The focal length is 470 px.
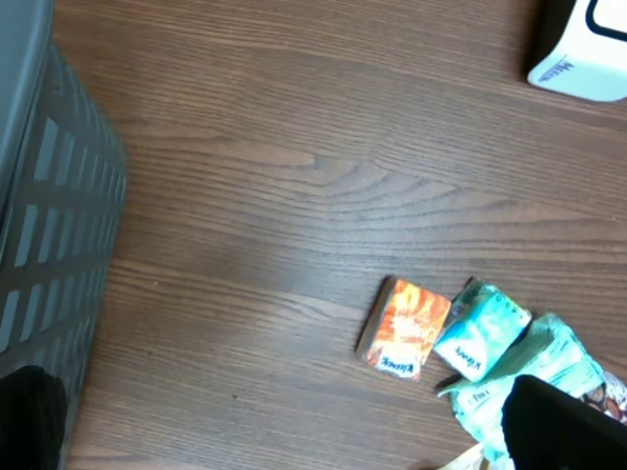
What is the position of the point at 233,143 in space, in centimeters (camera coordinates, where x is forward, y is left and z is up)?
(40.0, 7.0, 8.0)

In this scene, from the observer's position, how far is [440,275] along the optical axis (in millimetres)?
420

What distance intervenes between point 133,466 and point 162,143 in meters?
0.279

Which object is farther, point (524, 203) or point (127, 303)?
point (524, 203)

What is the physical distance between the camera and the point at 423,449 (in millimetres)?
417

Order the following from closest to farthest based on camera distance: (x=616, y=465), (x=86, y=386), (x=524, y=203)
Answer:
1. (x=616, y=465)
2. (x=86, y=386)
3. (x=524, y=203)

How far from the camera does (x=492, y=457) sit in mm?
409

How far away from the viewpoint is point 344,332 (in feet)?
1.344

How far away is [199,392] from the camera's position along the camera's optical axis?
394 millimetres

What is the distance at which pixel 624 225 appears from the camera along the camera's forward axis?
0.441 metres

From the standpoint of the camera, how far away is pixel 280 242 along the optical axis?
40.4 cm

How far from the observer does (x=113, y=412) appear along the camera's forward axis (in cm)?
38.6

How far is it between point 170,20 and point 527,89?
12.81 inches

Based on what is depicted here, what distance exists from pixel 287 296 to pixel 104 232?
16.0 centimetres

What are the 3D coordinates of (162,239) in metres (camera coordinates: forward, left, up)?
(0.392, 0.131, -0.004)

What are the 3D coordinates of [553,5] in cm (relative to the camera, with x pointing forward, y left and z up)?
(42.5, -21.3, 20.5)

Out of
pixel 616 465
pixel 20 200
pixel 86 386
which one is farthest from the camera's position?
pixel 86 386

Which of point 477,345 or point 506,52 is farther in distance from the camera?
point 506,52

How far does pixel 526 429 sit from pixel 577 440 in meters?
0.016

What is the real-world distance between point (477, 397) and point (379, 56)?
1.004 ft

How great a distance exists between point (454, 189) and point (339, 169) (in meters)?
0.105

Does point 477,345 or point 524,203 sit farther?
point 524,203

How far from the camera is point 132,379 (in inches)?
15.26
